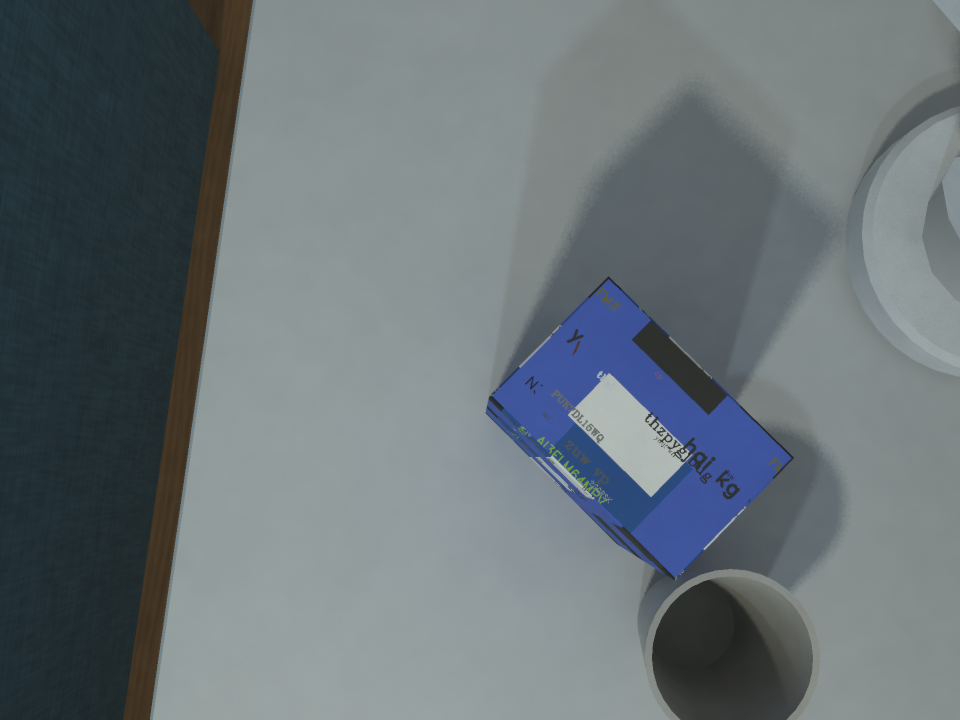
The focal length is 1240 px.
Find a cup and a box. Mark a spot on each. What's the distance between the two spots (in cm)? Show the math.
Cup: at (727, 647), depth ~ 62.5 cm
Box: at (636, 431), depth ~ 45.2 cm
Gap across the image ~ 13.7 cm
Depth gap = 62.5 - 45.2 = 17.3 cm
Total distance = sqrt(gap across the image**2 + depth gap**2) = sqrt(13.7**2 + 17.3**2) = 22.1 cm
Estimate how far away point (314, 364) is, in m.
0.640
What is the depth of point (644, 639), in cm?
53.6
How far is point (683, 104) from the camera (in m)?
0.651
